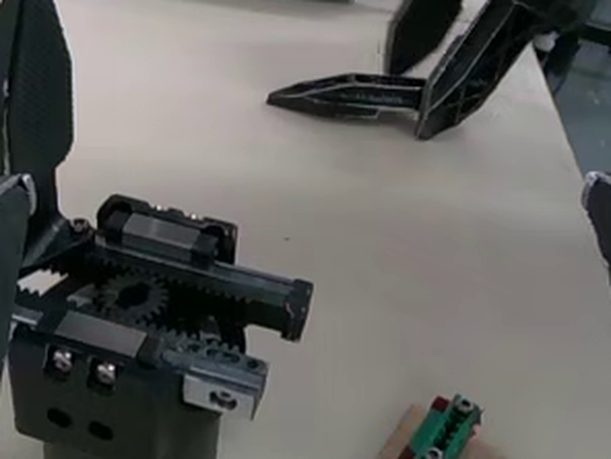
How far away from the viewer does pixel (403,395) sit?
10.2 in
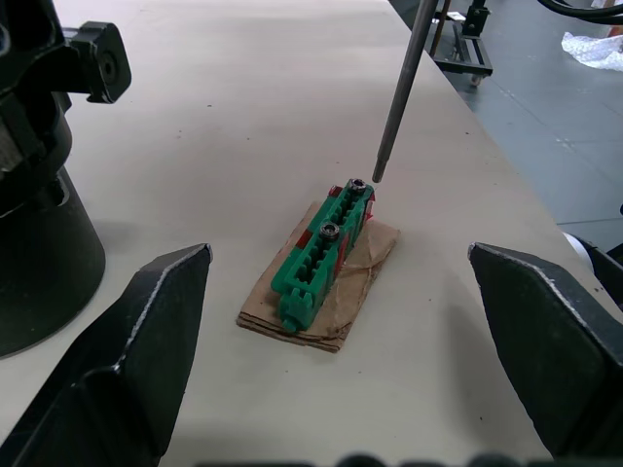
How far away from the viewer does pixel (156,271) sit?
3.1 in
